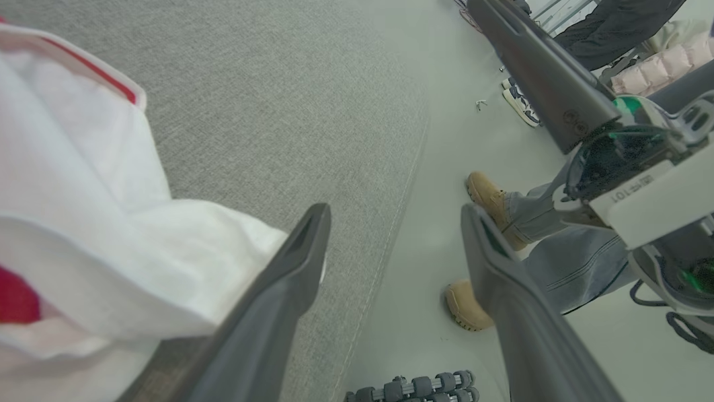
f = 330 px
please estimate depth for the spot at pixel [243, 45]
A) 13.6 in
B) 8.7 in
B)

What is the distance between the camera and the spot at pixel [623, 48]?
A) 12.7 in
B) 5.8 in
C) 60.4 in
D) 27.7 in
C)

What's the distance from my viewpoint to the spot at pixel [351, 190]?
A) 5.2 in
B) 3.0 in
C) 8.9 in
C)

Estimate the camera's range to the spot at pixel [552, 328].
A) 2.5 in
B) 3.8 in
C) 5.7 in
A)

The spot at pixel [341, 260] and the spot at pixel [465, 184]: which is further from the camera?
A) the spot at pixel [465, 184]
B) the spot at pixel [341, 260]
A)

